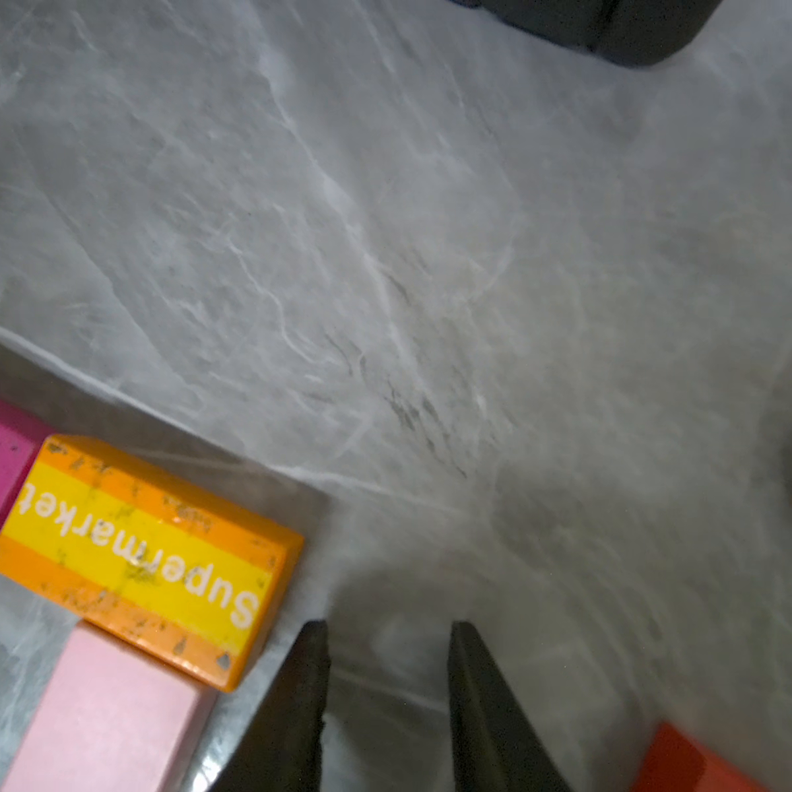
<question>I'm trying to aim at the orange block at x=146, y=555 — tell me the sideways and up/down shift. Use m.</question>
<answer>left: 0.050 m, up: 0.020 m</answer>
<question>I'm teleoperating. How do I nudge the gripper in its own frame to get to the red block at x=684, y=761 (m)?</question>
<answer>right: 0.056 m, down: 0.009 m, back: 0.015 m</answer>
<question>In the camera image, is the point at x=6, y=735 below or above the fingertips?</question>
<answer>below</answer>
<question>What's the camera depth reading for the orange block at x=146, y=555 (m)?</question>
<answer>0.090 m</answer>
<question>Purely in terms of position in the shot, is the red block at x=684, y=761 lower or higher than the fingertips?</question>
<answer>lower</answer>
